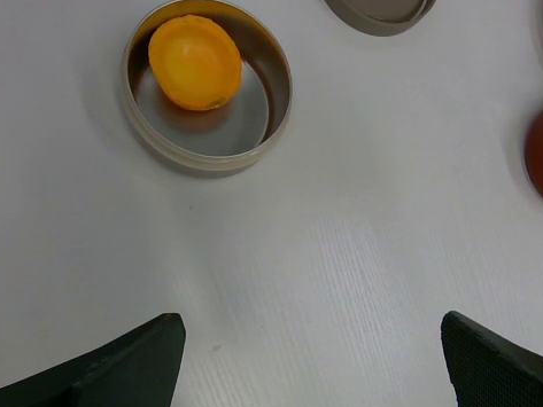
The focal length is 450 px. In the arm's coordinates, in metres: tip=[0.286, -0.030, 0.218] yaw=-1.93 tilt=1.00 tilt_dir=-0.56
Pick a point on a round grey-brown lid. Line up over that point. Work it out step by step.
Round grey-brown lid: pixel (374, 13)
Where the gripper would land: (231, 315)
Error right in the image ≈ 0.117 m
Error up in the image ≈ 0.258 m
Image right, in the arm's axes = (cos(yaw), sin(yaw)) = (cos(-1.93), sin(-1.93)) = (-0.352, -0.936)
Image up, in the arm's axes = (-sin(yaw), cos(yaw)) = (0.936, -0.352)
Move = error right × image right + error up × image up = 0.117 × (-0.352, -0.936) + 0.258 × (0.936, -0.352) = (0.200, -0.200) m
New position = tip + move = (0.286, -0.030) + (0.200, -0.200) = (0.486, -0.230) m
Distance to move = √(0.200² + (-0.200)²) = 0.283 m
Lined up to begin with (within 0.02 m)? 0.283 ≥ 0.02, so no
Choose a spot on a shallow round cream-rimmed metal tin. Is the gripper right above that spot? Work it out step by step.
Shallow round cream-rimmed metal tin: pixel (216, 142)
Where the gripper would land: (231, 315)
Error right in the image ≈ -0.015 m
Error up in the image ≈ 0.130 m
Image right, in the arm's axes = (cos(yaw), sin(yaw)) = (cos(-1.93), sin(-1.93)) = (-0.352, -0.936)
Image up, in the arm's axes = (-sin(yaw), cos(yaw)) = (0.936, -0.352)
Move = error right × image right + error up × image up = -0.015 × (-0.352, -0.936) + 0.130 × (0.936, -0.352) = (0.127, -0.032) m
New position = tip + move = (0.286, -0.030) + (0.127, -0.032) = (0.413, -0.062) m
Distance to move = √(0.127² + (-0.032)²) = 0.131 m
Lined up (within 0.02 m)? 0.131 ≥ 0.02, so no
